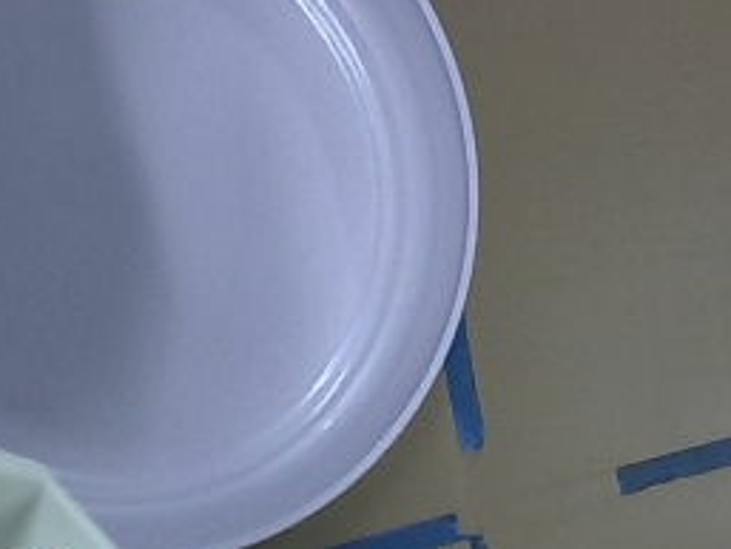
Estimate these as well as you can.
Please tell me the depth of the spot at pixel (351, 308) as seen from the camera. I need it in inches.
14.5in, roughly.
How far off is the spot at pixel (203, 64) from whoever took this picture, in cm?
About 35.7cm.
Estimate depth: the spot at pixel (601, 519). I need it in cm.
39.9cm, roughly.
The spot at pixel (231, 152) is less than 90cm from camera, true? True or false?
true
